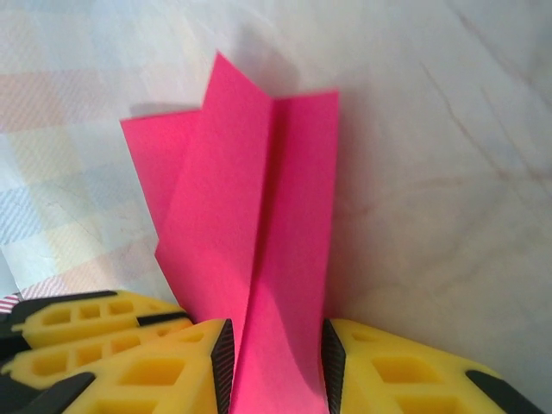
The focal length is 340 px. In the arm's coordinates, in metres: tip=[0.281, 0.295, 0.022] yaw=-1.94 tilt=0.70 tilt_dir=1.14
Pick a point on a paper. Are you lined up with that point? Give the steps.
Paper: at (244, 228)
Spot straight below the gripper: (297, 318)
Error right in the image ≈ -0.019 m
Error up in the image ≈ 0.024 m
Image right, in the arm's axes = (cos(yaw), sin(yaw)) = (cos(-1.94), sin(-1.94)) = (-0.361, -0.933)
Image up, in the arm's axes = (-sin(yaw), cos(yaw)) = (0.933, -0.361)
Move = error right · image right + error up · image up = -0.019 · (-0.361, -0.933) + 0.024 · (0.933, -0.361) = (0.029, 0.009) m
New position = tip + move = (0.281, 0.295) + (0.029, 0.009) = (0.310, 0.304) m
Length of the move = √(0.029² + 0.009²) = 0.030 m
Lined up (within 0.02 m)? 0.030 ≥ 0.02, so no
